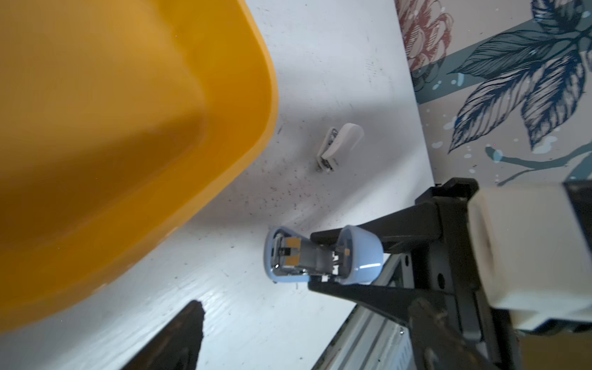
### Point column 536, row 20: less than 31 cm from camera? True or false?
false

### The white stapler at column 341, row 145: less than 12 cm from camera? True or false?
false

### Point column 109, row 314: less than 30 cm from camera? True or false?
true

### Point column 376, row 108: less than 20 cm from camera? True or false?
false

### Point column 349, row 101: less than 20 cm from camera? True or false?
false

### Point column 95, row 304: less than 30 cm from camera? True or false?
true

